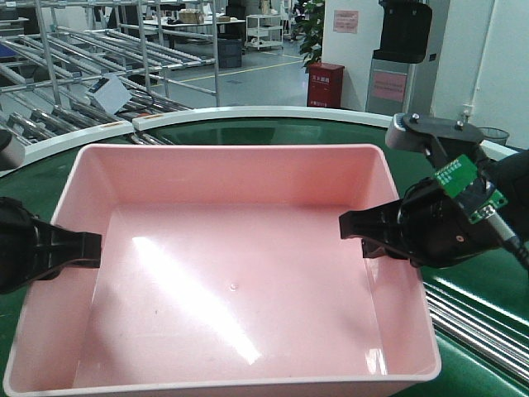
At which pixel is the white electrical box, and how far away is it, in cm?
(107, 92), 196.9 cm
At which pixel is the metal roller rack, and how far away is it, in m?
(60, 80), 2.196 m
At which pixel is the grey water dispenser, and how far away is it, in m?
(402, 76), 3.314 m
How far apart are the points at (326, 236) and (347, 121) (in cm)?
130.2
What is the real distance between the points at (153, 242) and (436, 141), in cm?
31.9
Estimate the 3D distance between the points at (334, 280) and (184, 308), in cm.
16.5
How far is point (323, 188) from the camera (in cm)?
49.4
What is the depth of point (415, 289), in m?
0.351
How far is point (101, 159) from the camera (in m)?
0.441
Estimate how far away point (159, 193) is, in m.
0.490
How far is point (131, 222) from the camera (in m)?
0.485
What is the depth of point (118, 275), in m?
0.450
